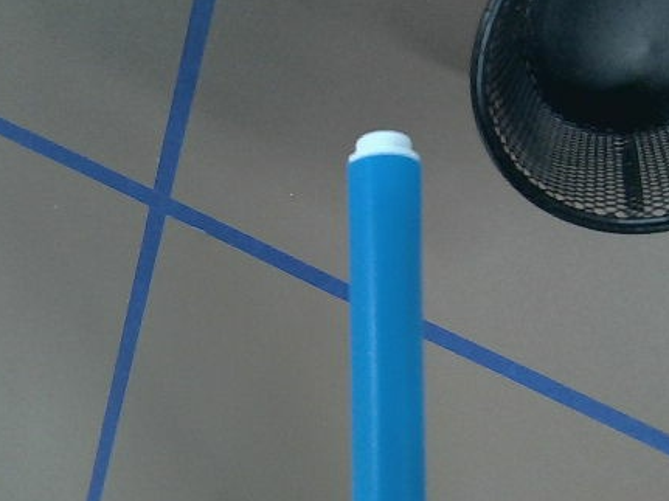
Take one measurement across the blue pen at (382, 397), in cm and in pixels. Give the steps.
Real size ≈ 1.4 cm
Opposite edges: (353, 398), (423, 397)
Size in pixels = √((423 - 353)² + (398 - 397)²) = 70 px
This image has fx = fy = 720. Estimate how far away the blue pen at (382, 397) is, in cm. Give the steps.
Distance = focal length · real size / size in pixels = 720 · 1.4 / 70 = 14.4 cm
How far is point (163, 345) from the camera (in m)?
0.416
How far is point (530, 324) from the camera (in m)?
0.336
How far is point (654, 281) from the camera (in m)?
0.308
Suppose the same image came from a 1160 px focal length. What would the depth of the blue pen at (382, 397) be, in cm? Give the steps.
Distance = focal length · real size / size in pixels = 1160 · 1.4 / 70 = 23.2 cm
